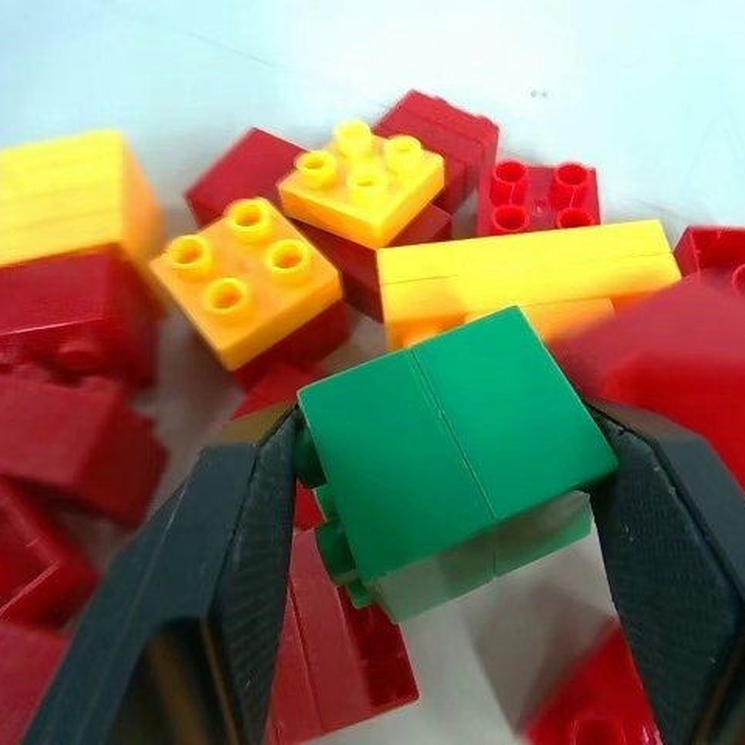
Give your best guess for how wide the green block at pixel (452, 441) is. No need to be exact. ~2 in
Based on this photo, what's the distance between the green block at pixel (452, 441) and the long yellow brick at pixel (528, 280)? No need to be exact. ~2 in
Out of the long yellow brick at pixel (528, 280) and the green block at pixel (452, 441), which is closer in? the green block
